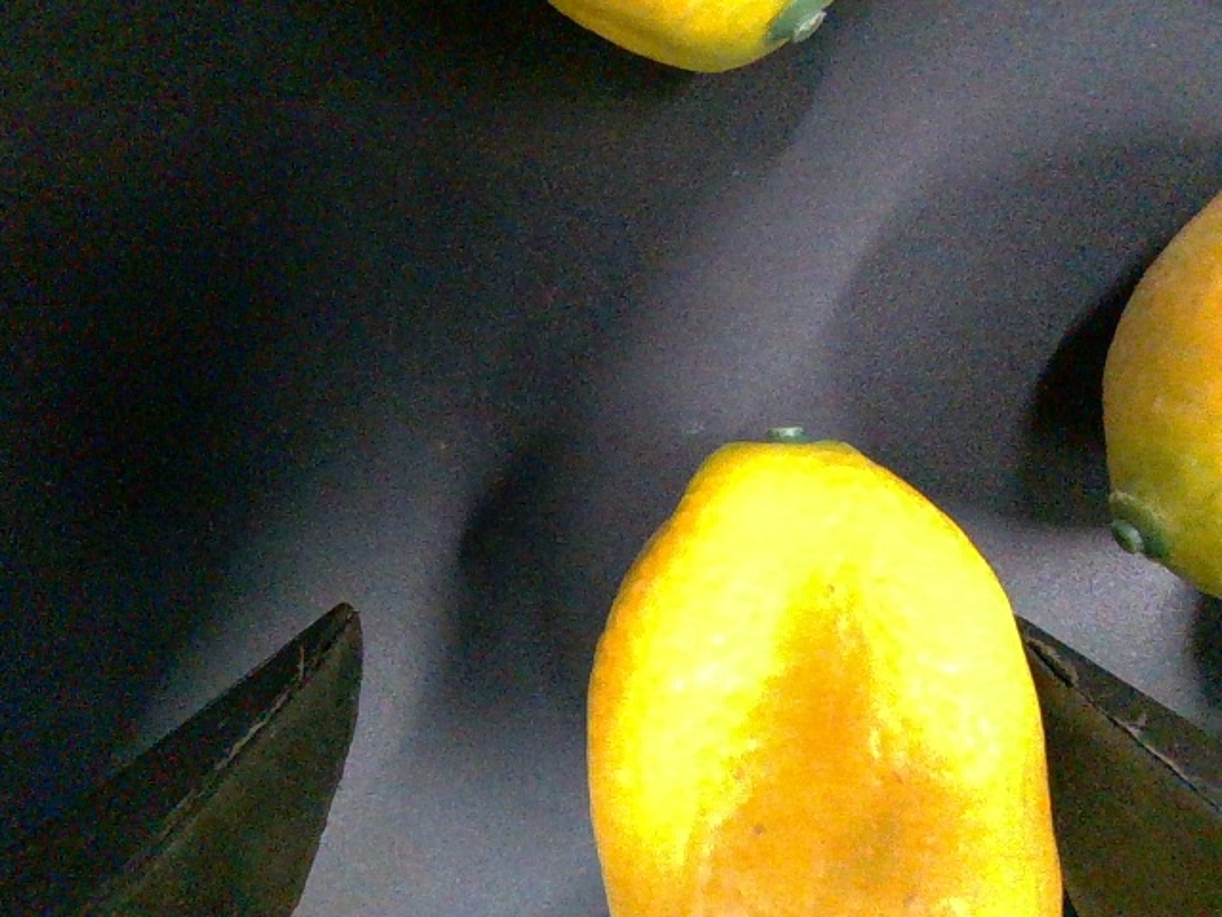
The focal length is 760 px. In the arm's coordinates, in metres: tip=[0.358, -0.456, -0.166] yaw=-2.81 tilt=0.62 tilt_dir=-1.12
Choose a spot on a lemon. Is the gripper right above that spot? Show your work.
Lemon: at (821, 690)
Spot straight below the gripper: (671, 638)
Gap right in the picture ≈ 0.015 m
Gap up in the picture ≈ -0.001 m
Picture right, in the arm's axes = (cos(yaw), sin(yaw)) = (cos(-2.81), sin(-2.81)) = (-0.946, -0.326)
Picture up, in the arm's axes = (-sin(yaw), cos(yaw)) = (0.326, -0.946)
Move = gap right × picture right + gap up × picture up = 0.015 × (-0.946, -0.326) + (-0.001) × (0.326, -0.946) = (-0.015, -0.004) m
New position = tip + move = (0.358, -0.456) + (-0.015, -0.004) = (0.343, -0.460) m
Distance to move = √((-0.015)² + (-0.004)²) = 0.016 m
Lined up (within 0.02 m)? 0.016 < 0.02, so yes
